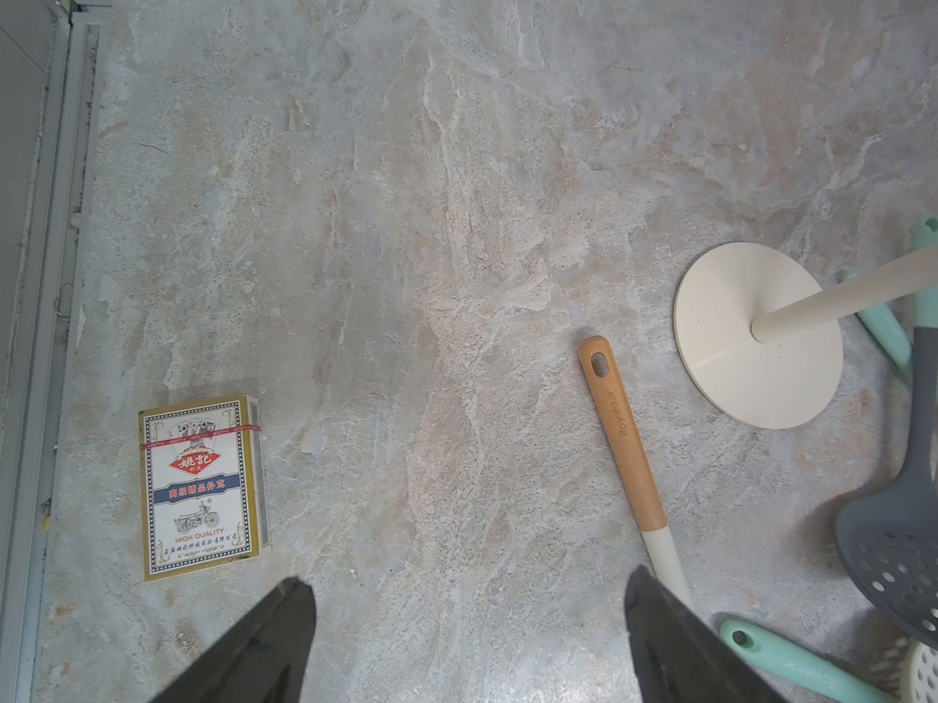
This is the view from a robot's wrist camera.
Tool tip moves 0.2 m along its heading. Still short of the pole afterwards?
no
Please give the horizontal and the vertical move that line up the jaws with the pole. Use m.
right: 0.223 m, then up: 0.043 m
